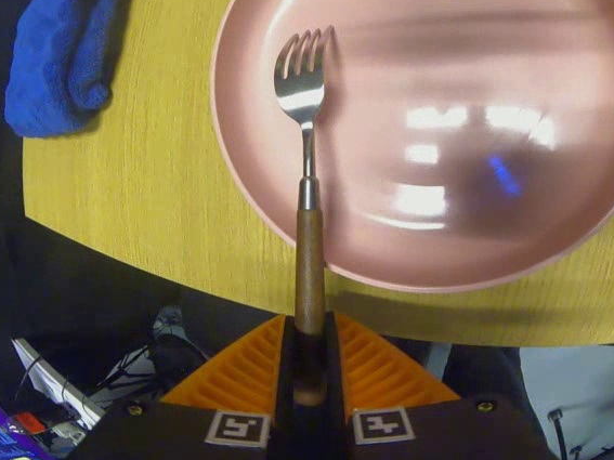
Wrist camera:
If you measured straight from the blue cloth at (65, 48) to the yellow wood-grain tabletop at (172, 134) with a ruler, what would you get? 0.130m
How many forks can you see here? There is one fork.
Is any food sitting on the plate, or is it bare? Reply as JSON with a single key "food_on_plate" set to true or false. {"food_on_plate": false}
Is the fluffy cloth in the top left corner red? No, the cloth in the top left corner is blue.
